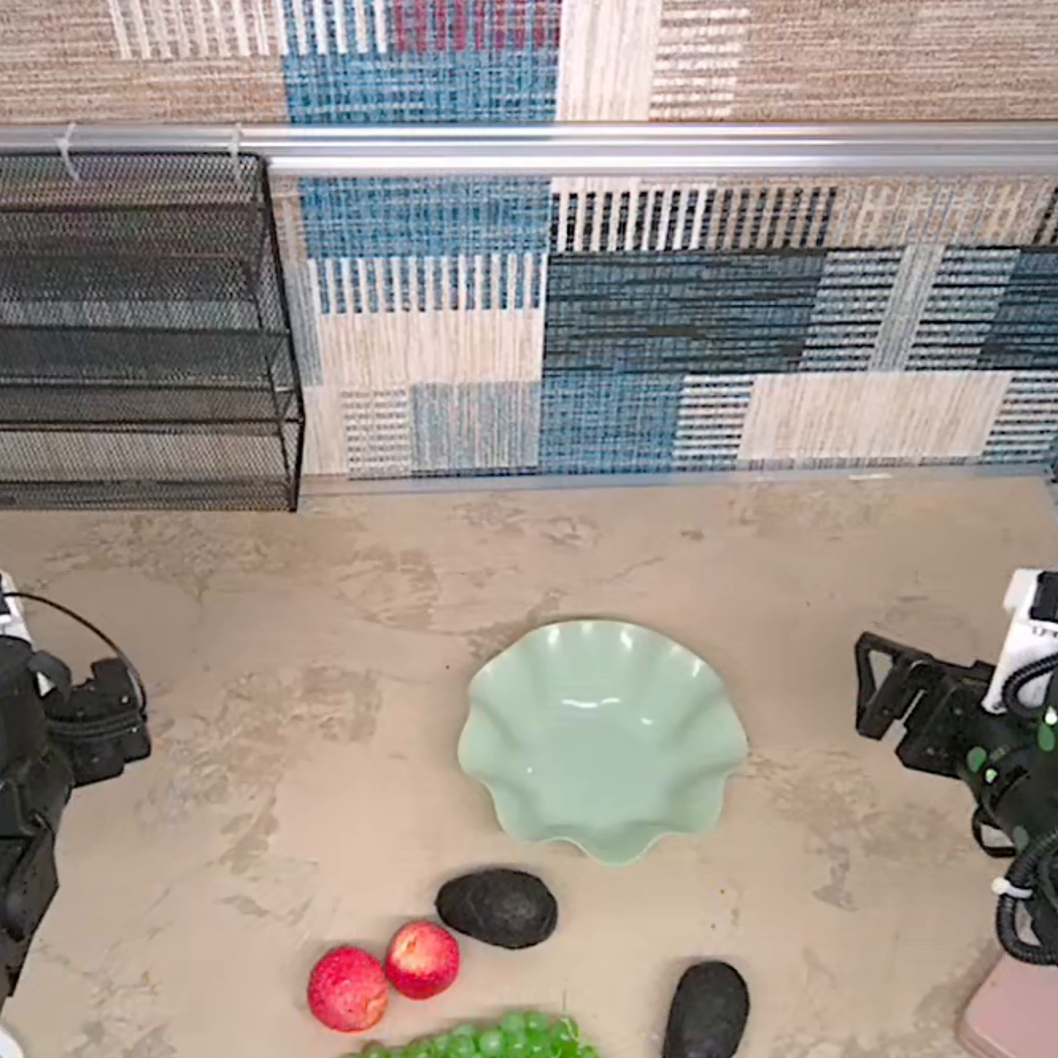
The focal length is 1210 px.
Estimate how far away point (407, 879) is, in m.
0.952
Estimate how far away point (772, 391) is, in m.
1.204
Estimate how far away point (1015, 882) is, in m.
0.636
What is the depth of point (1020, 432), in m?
1.241
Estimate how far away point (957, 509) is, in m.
1.227
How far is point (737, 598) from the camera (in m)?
1.142
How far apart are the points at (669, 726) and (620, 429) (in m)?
0.353
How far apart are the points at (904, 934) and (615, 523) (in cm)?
46.9
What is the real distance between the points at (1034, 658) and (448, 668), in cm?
51.2
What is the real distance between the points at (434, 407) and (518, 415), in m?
0.086
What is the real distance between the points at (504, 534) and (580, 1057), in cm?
52.5
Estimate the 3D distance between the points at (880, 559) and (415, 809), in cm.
53.7
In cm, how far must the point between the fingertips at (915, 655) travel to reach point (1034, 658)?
11.9
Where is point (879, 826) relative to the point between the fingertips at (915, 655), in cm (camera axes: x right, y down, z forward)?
2.7, 14.8, 15.2
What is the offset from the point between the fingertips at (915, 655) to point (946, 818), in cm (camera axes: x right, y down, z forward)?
8.3, 14.2, 15.5
